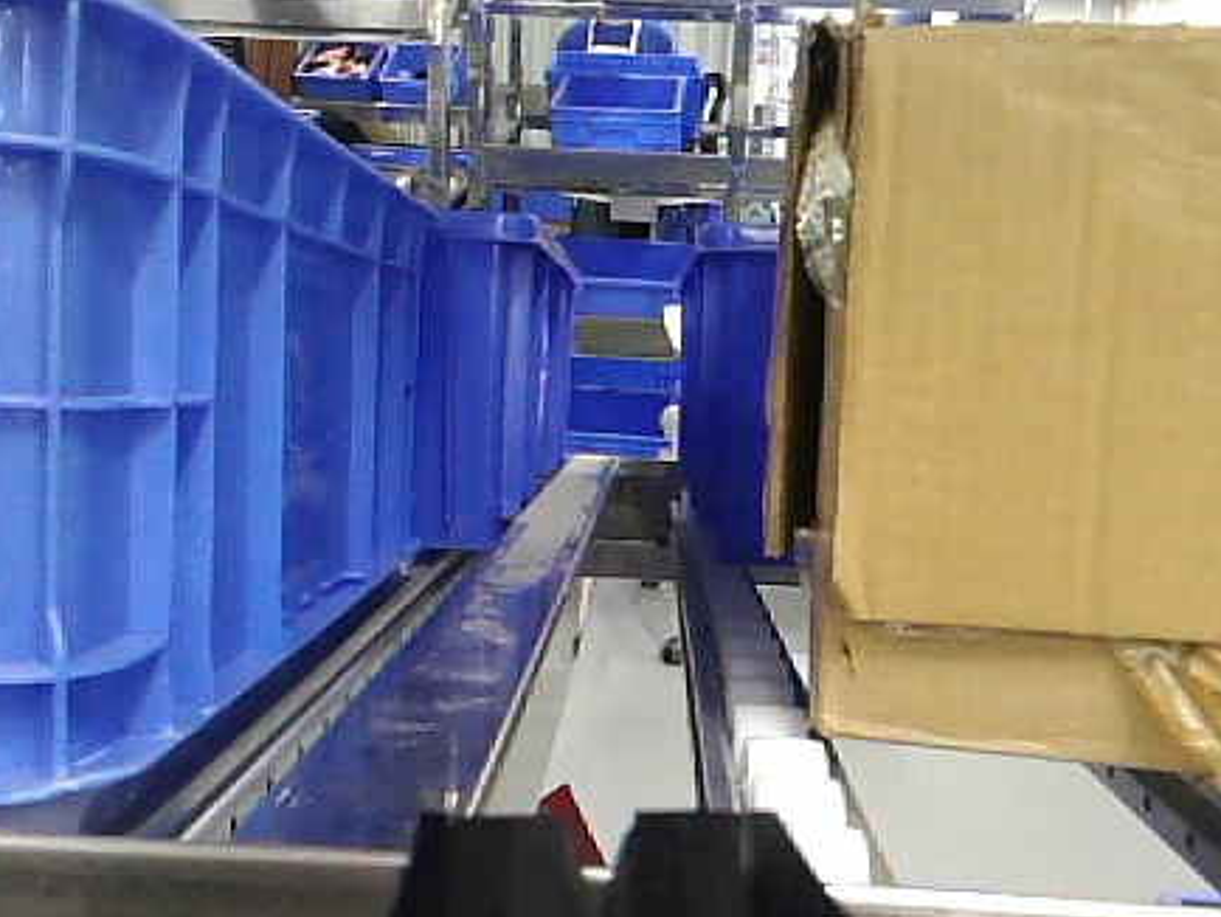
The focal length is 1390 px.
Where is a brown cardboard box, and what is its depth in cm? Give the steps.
Pixel: (1132, 358)
Edge pixels: (1146, 26), (1146, 766)
Apparent span = 766 - 26 = 740 px
Actual span: about 19.4 cm
Depth = focal length * actual span / apparent span = 1390 * 19.4 / 740 = 36.4 cm
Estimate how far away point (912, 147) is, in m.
0.37
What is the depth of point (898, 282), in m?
0.37
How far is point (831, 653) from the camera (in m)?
0.39
